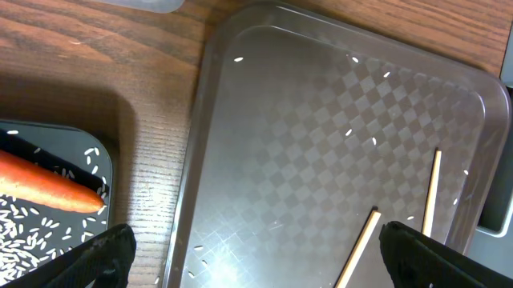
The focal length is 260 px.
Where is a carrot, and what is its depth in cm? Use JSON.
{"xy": [29, 183], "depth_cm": 16.8}
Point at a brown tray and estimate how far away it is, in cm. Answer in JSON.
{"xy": [332, 105], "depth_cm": 22.4}
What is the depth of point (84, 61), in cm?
18.1
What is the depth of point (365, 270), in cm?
26.3
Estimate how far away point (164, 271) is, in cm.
21.6
